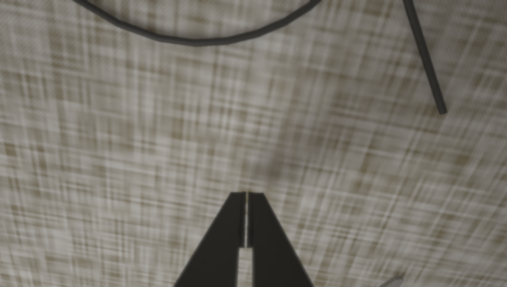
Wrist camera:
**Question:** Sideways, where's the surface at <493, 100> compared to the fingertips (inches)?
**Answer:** 4.8 inches right

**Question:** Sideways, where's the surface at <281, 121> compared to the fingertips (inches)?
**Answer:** 0.7 inches right

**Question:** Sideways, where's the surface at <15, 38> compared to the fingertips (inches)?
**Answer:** 4.3 inches left

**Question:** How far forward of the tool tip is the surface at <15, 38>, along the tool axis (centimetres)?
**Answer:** 1.9 centimetres

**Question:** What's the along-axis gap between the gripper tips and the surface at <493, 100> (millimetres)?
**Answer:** 9 millimetres

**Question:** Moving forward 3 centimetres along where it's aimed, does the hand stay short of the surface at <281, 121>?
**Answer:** no

